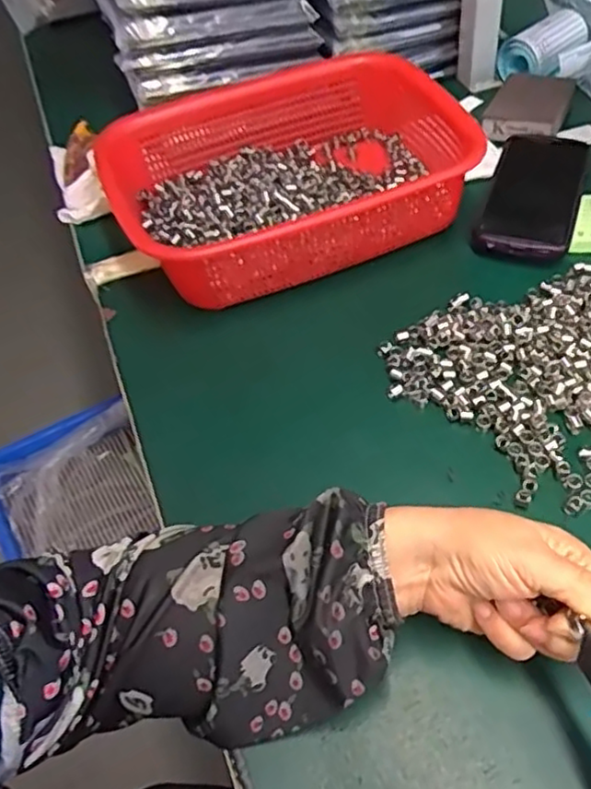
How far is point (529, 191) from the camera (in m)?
0.573
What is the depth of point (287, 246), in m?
0.528
